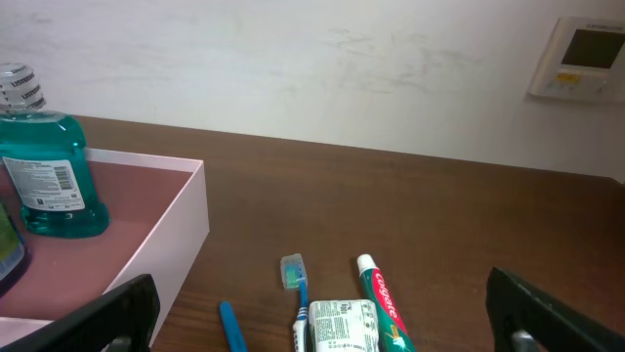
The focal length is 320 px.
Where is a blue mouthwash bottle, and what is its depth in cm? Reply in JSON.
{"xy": [42, 136], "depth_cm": 27.5}
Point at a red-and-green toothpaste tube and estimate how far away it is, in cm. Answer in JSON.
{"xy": [372, 278], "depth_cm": 30.2}
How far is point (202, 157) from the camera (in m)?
0.53
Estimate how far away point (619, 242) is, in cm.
43.4
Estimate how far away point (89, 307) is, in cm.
7.2
